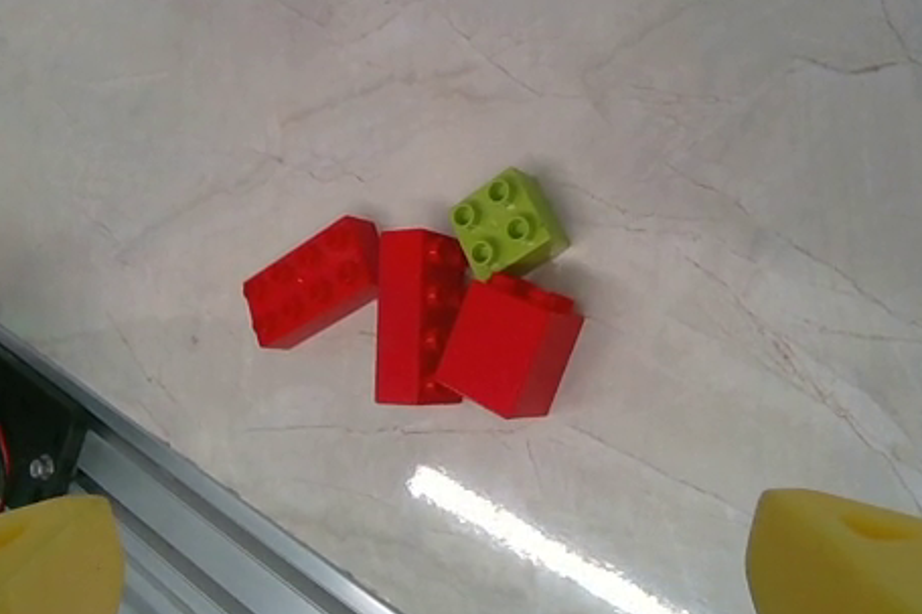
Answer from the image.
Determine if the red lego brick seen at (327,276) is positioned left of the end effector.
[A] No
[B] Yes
B
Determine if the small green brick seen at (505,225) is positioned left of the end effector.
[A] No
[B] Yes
A
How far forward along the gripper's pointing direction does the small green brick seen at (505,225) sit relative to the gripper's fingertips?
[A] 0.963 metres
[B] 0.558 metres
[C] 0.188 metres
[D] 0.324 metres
C
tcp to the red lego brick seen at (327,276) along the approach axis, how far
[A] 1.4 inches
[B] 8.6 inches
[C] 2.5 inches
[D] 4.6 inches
B
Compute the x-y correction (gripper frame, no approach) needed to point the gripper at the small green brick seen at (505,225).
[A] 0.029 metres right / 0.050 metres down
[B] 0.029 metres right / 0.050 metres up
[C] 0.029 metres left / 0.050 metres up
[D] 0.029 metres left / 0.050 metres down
A
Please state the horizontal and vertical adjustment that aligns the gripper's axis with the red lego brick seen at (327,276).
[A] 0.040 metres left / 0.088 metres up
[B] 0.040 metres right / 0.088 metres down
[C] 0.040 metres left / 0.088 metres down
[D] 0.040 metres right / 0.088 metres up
C
